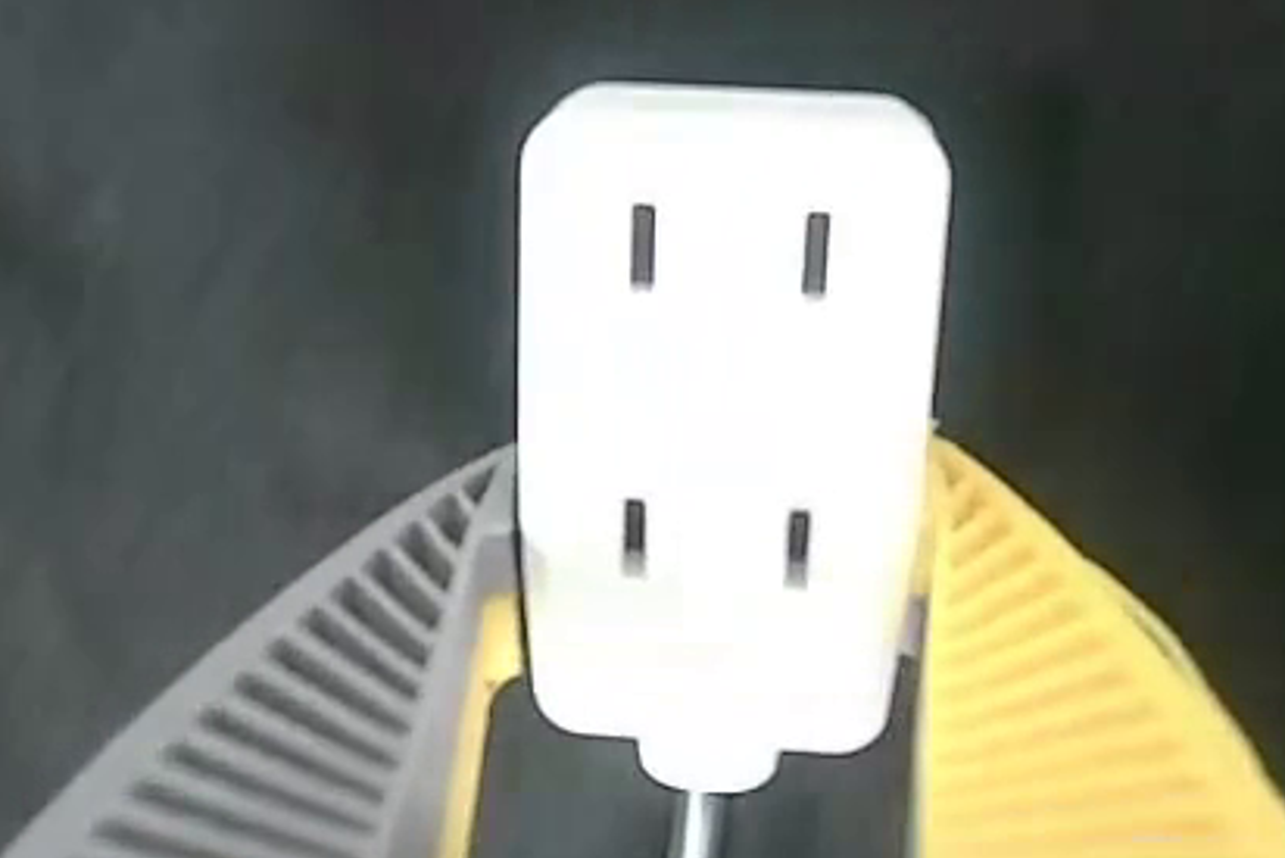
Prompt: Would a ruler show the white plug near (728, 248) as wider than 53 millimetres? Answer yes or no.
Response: no

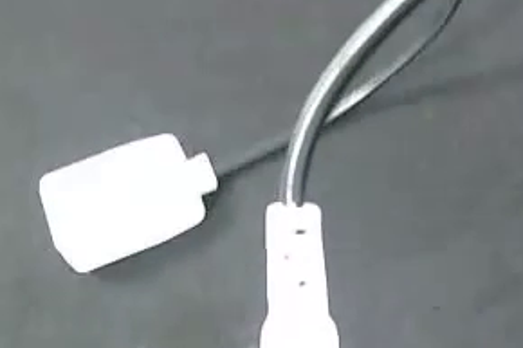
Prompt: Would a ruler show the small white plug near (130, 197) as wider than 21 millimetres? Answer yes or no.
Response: yes

